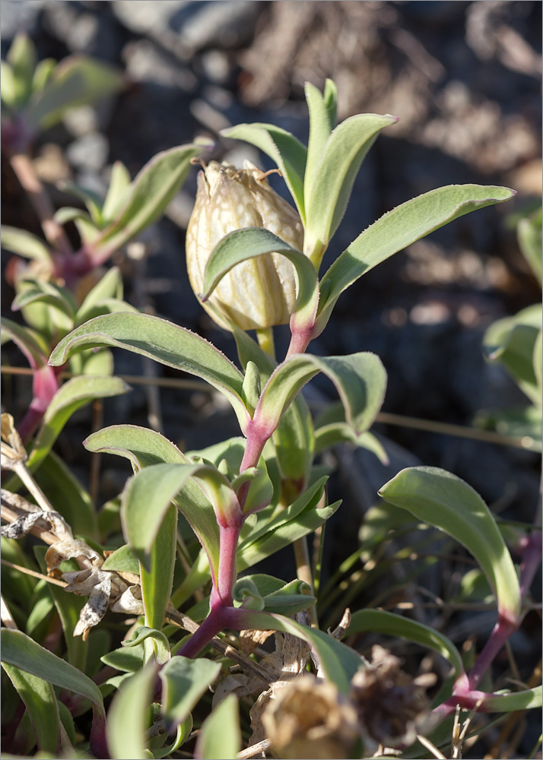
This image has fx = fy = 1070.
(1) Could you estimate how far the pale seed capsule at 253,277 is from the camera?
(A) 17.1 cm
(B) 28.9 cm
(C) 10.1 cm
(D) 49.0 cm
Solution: (C)
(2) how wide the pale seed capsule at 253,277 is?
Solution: 1.1 cm
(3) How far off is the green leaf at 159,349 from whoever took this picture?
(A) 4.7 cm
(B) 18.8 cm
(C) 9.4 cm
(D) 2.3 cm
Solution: (C)
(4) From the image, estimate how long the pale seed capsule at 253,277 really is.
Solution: 1.6 cm
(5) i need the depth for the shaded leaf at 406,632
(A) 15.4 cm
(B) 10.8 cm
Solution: (B)
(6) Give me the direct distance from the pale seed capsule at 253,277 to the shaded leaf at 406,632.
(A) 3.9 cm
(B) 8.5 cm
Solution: (A)
